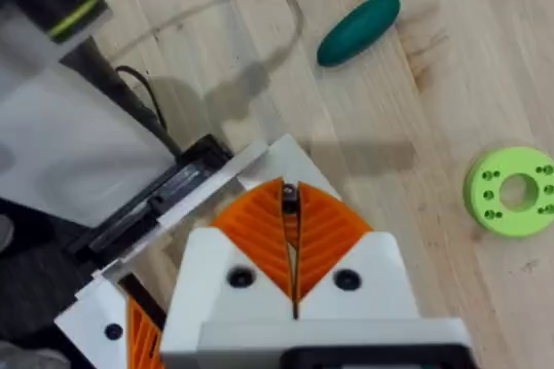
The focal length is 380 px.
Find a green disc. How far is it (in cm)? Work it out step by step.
Position in the image: (520, 220)
Edges: (513, 147), (513, 235)
Size in pixels = 235 − 147 = 88 px
Physical size ≈ 8.7 cm
Depth = focal length × physical size / size in pixels = 380 × 8.7 / 88 = 37.6 cm
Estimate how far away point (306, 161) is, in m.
0.217
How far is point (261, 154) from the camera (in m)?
0.203
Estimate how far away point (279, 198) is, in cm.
16.4
